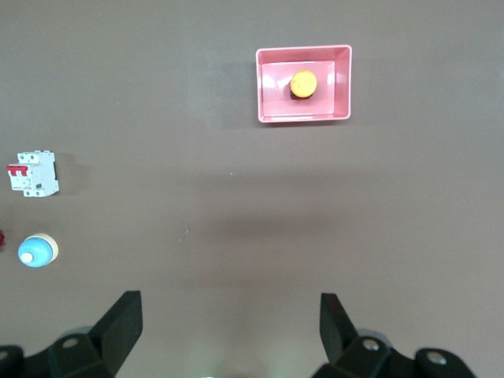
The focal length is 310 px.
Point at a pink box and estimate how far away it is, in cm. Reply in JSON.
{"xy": [329, 62], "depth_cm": 52.0}
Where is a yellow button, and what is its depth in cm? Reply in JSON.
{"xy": [303, 83], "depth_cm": 45.1}
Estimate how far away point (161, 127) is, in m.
0.55
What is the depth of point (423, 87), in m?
0.53
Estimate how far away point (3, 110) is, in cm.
54.6
